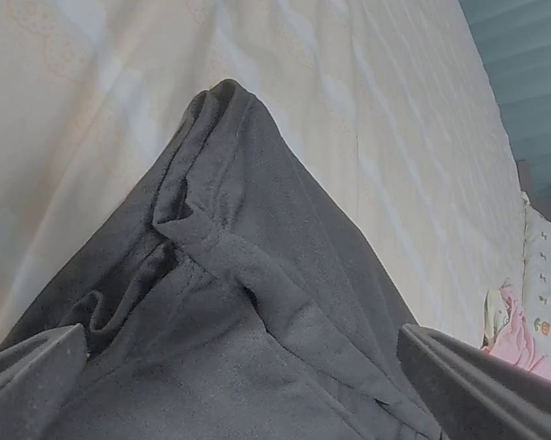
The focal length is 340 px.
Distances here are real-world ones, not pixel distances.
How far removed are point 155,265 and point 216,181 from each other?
1.78 inches

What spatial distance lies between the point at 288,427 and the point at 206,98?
0.577 feet

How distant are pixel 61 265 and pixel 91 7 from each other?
0.346ft

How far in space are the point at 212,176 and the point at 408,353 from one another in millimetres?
103

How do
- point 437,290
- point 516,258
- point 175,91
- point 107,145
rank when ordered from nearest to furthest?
point 107,145 → point 175,91 → point 437,290 → point 516,258

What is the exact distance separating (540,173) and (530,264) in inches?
29.58

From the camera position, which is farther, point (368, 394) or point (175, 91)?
point (368, 394)

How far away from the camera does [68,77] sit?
10.7 centimetres

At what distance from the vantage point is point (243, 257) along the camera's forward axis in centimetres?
15.1

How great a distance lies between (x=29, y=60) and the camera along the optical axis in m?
0.10

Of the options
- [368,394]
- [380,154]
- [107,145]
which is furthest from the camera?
[380,154]

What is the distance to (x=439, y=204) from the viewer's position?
0.41m

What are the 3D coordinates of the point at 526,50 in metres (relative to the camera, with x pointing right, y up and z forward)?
(1.099, 0.676, 1.172)

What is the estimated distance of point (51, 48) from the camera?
0.10 meters

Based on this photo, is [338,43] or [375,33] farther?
[375,33]

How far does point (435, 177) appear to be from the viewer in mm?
409

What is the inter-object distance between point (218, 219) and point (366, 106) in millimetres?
196

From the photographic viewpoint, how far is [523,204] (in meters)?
1.31

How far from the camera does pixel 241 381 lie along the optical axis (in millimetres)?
155

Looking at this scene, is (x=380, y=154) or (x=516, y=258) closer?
(x=380, y=154)

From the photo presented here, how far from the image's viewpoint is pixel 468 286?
1.660 ft

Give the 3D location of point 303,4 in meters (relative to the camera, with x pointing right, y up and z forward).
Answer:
(0.024, 0.160, 0.225)

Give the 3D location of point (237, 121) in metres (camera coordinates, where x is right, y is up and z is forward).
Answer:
(-0.018, 0.047, 0.156)
